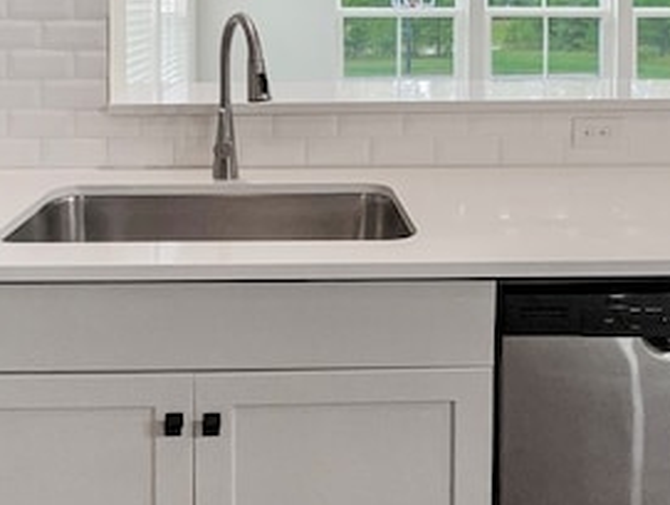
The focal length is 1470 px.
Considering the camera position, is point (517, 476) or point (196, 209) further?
point (196, 209)

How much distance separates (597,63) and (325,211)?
21.1ft

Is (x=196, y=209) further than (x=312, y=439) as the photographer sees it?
Yes

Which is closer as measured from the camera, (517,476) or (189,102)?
(517,476)

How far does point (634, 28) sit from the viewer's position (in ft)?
29.2

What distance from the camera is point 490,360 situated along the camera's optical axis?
83.9 inches

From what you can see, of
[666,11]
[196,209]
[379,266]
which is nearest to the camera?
[379,266]

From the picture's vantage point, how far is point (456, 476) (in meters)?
2.15

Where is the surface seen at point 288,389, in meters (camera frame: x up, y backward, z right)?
(-0.20, -2.11, -0.07)

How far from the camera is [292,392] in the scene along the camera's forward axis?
211 centimetres

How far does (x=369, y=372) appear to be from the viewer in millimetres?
2117

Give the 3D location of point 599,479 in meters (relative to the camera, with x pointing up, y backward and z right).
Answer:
(-0.33, -2.15, 0.38)

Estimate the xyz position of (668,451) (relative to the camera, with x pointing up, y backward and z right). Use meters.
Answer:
(-0.29, -2.15, 0.49)

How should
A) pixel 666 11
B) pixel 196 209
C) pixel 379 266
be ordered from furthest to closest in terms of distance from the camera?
pixel 666 11
pixel 196 209
pixel 379 266

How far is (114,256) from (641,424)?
2.62 ft

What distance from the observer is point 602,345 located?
2.12m

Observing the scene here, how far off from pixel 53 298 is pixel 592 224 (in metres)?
0.89

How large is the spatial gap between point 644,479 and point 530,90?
1.47m

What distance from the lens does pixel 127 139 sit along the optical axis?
9.90 ft

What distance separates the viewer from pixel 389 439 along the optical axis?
214 cm

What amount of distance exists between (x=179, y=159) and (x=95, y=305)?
100 centimetres

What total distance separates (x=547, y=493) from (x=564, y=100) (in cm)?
118

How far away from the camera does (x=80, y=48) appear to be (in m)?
2.97
